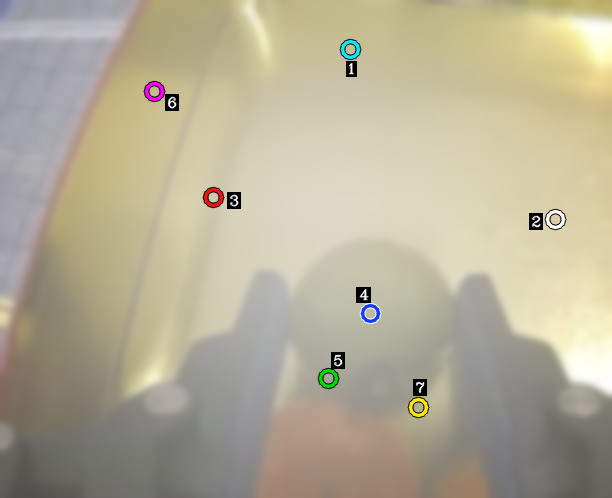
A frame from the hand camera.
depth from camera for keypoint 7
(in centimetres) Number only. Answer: 13.8
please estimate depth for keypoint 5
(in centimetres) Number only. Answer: 11.8
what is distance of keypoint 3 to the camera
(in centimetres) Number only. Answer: 16.6
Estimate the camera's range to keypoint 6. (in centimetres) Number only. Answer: 14.8
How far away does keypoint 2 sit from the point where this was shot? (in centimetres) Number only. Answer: 14.7
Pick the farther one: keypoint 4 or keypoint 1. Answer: keypoint 1
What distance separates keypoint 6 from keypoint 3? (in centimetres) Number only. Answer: 3.5
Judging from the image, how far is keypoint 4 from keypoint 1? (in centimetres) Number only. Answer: 9.7
